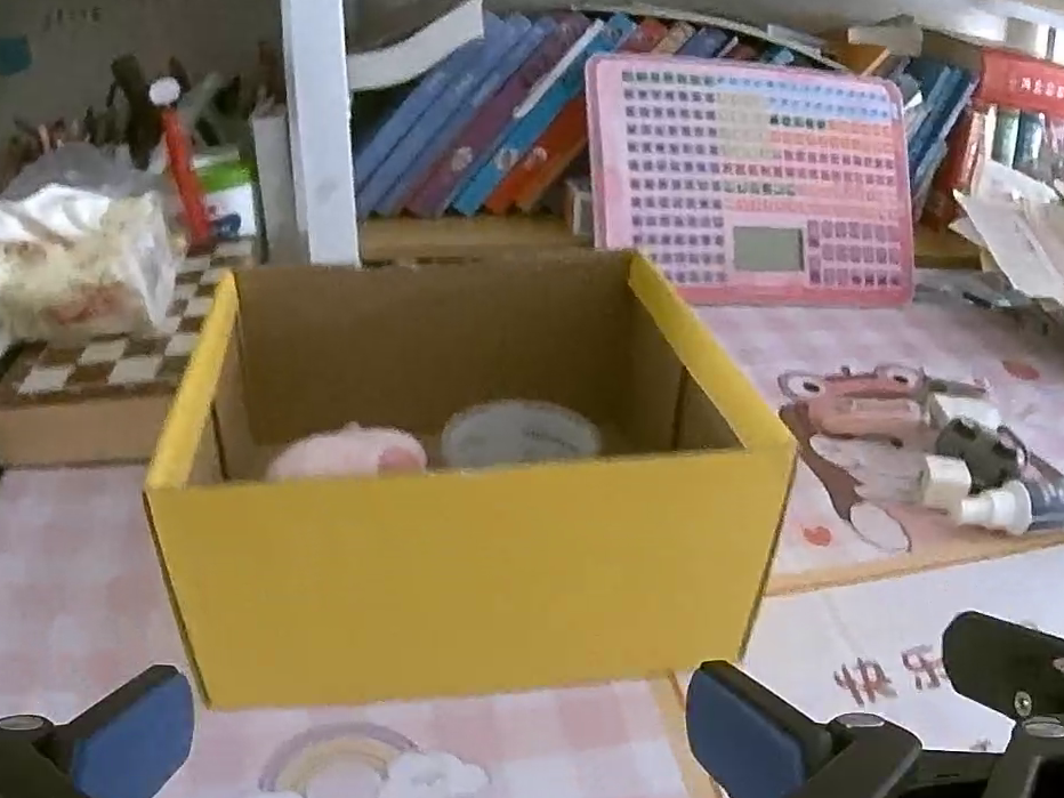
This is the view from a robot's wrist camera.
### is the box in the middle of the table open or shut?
it's open at the top.

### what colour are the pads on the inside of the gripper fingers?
dark blue

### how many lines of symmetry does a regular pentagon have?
a regular pentagon has five lines of symmetry.

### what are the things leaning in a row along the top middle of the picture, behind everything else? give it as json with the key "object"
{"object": "books"}

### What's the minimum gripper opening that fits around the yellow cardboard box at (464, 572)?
9.2 in

